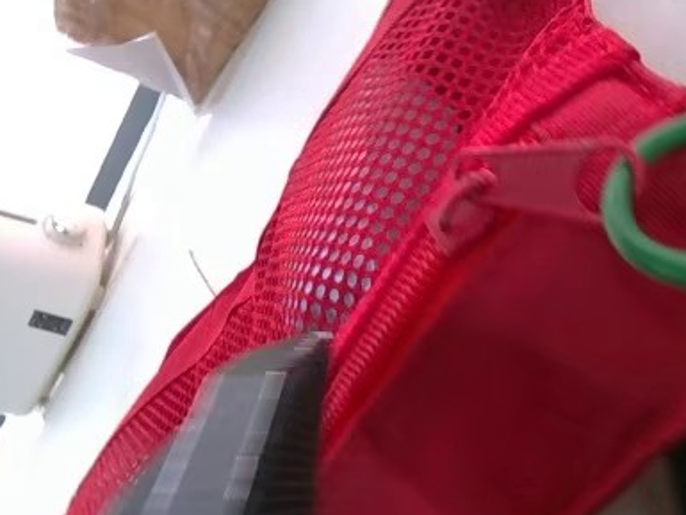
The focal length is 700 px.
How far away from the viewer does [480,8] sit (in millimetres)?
141

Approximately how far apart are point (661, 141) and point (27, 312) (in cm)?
65.4

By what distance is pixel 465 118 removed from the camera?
0.135 m

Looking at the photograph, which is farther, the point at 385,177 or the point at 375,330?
the point at 385,177

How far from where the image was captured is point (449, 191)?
9.0cm

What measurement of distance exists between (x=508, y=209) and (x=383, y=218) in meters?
0.053

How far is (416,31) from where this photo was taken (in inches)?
5.99

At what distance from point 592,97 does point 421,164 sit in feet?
0.151

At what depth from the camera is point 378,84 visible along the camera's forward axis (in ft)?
0.506

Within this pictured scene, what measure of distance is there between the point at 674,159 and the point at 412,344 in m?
0.040

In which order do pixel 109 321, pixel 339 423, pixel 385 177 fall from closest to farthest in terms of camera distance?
pixel 339 423 < pixel 385 177 < pixel 109 321

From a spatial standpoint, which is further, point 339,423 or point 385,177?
point 385,177

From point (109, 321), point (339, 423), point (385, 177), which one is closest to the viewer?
point (339, 423)

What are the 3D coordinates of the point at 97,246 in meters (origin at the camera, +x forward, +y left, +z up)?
(0.664, 0.224, 0.009)

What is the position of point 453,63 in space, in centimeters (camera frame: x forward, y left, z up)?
(14.0, -2.2, 3.8)

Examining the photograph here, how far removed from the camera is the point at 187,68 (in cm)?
53.6

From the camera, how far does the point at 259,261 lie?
0.583 feet

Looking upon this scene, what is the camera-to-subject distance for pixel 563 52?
0.109 metres

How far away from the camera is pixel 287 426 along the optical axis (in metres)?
0.071

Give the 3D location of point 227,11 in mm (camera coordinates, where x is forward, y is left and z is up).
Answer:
(497, 77, 166)

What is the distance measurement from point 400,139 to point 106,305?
21.13 inches
